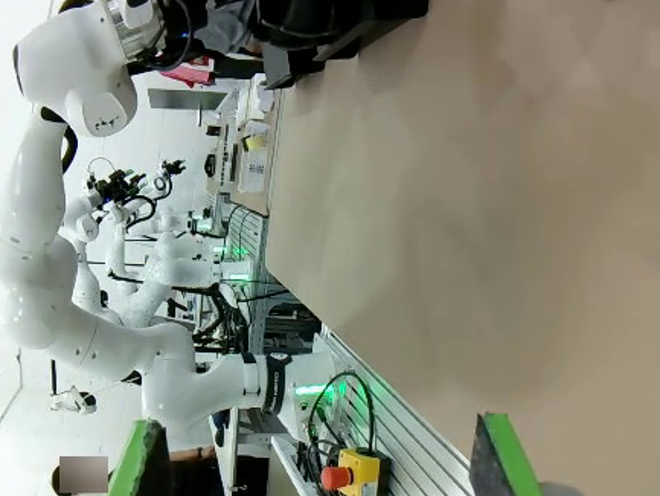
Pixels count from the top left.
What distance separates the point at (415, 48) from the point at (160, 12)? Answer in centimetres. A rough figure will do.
28 cm

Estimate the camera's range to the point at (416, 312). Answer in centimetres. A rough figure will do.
54 cm

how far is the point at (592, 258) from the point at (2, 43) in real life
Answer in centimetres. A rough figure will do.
571 cm

